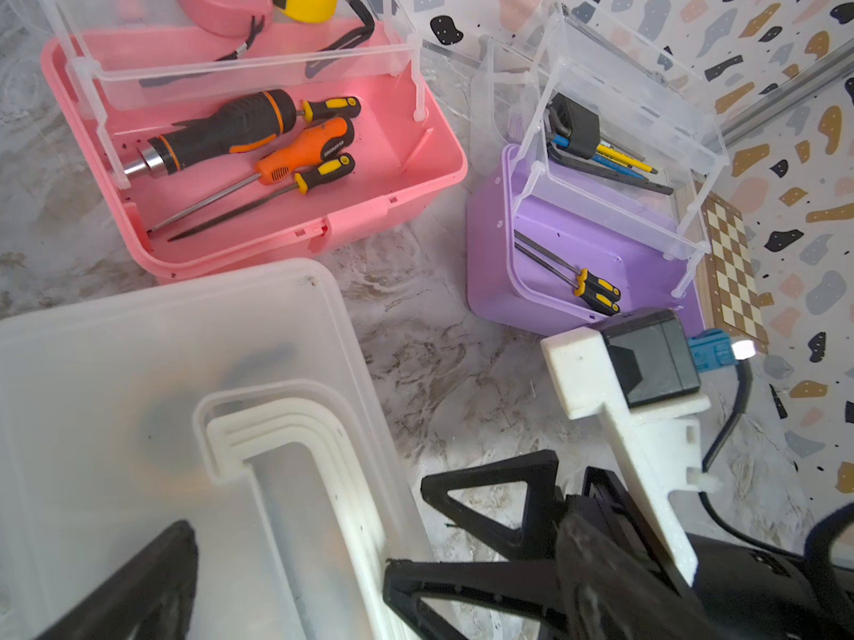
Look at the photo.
Input: Compute the x-y correction (tool frame, no approach) needed to point the gripper at the pink toolbox near x=122, y=105. (Unit: centimetres) Tell me briefly.
Output: Just 14.5 centimeters left and 10.5 centimeters up.
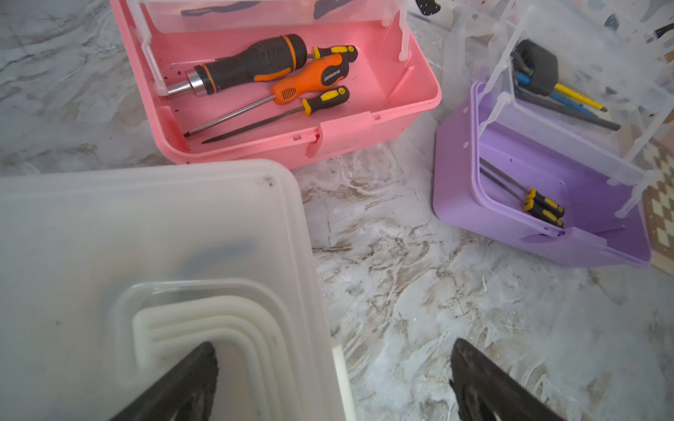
Input: Compute the x-y correction (tool frame, no approach) needed to point the gripper at the pink toolbox near x=354, y=119. (Unit: centimetres) Tell me briefly.
Output: Just 1.7 centimeters right and 7.0 centimeters up.
